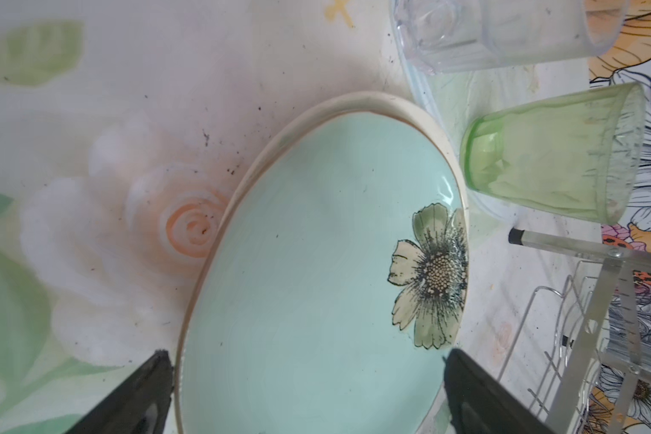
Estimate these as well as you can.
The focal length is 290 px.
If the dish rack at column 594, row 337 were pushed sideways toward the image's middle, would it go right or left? left
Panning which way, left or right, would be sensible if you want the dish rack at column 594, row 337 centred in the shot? right
